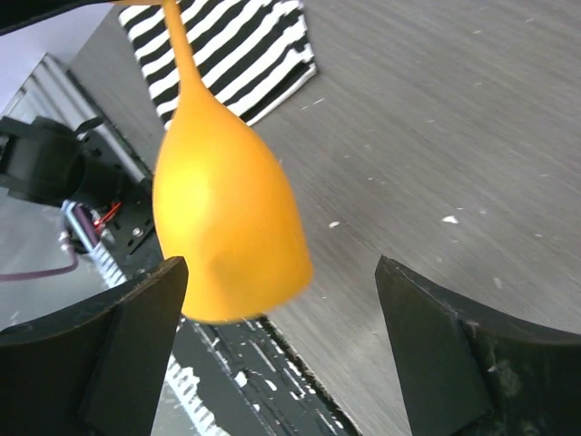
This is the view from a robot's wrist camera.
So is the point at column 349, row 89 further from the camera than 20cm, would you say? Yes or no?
yes

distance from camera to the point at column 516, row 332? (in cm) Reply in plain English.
That's 6.9cm.

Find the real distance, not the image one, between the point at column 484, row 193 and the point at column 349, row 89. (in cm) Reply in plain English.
Somewhere around 17.1cm.

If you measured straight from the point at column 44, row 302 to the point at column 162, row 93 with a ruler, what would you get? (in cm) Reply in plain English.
~33.2cm

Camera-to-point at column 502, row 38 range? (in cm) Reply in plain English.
32.8cm, roughly.

